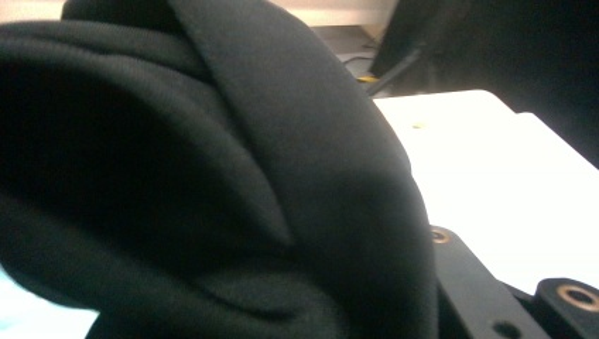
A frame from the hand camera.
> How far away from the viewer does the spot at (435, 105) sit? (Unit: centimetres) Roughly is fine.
56cm.
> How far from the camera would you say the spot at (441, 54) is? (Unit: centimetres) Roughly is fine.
136cm.
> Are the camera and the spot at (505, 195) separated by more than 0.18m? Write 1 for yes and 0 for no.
1
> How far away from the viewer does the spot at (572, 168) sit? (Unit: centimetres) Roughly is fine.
51cm.
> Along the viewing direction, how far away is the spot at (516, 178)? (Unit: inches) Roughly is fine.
18in.
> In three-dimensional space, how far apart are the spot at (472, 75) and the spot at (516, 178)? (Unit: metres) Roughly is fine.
0.92m.
